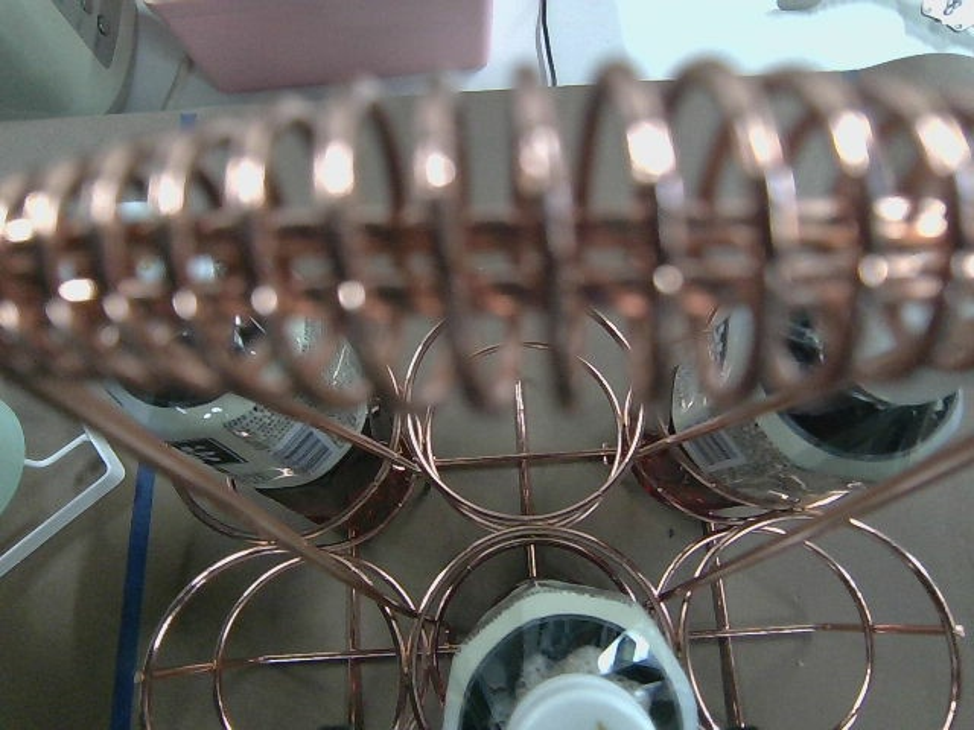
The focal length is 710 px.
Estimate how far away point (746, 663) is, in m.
0.33
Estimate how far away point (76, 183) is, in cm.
10.9
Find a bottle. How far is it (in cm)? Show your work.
Position in the image: (566, 657)
Edges: (455, 655), (673, 655)
Size in the image = 673 - 455 = 218 px
Real size ~ 5.1 cm
Distance = focal length * real size / size in the image = 710 * 5.1 / 218 = 16.6 cm
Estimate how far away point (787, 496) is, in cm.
22.1
